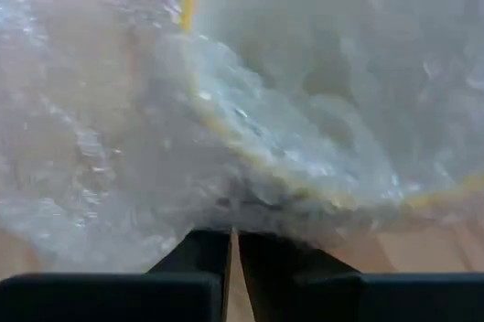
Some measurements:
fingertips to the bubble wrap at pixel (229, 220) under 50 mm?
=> yes
